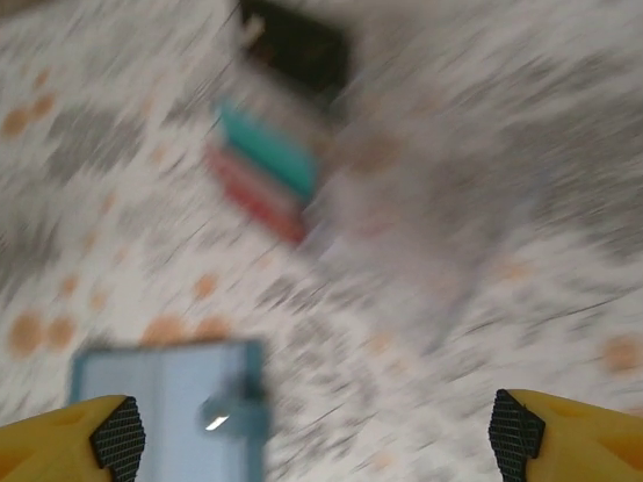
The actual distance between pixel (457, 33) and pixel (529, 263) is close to 17 cm.
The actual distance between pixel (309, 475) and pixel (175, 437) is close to 9 cm.
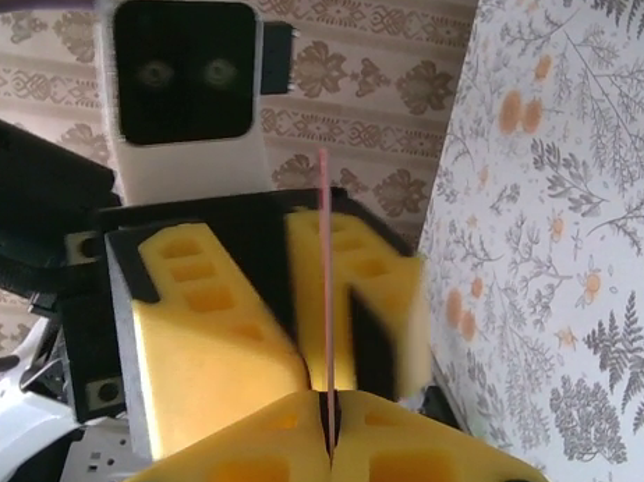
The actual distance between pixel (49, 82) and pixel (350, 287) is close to 63 cm.
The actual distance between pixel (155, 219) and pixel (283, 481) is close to 10 cm.
